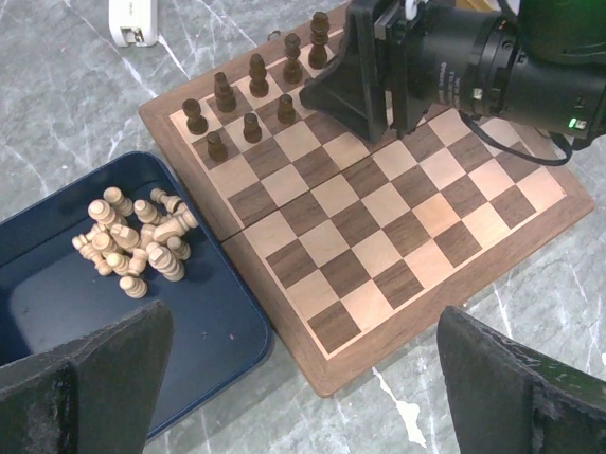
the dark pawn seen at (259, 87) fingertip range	11.6 in
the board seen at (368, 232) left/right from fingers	right by 1.7 in
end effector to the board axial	6.7 in
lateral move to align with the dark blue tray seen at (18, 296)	left by 9.4 in
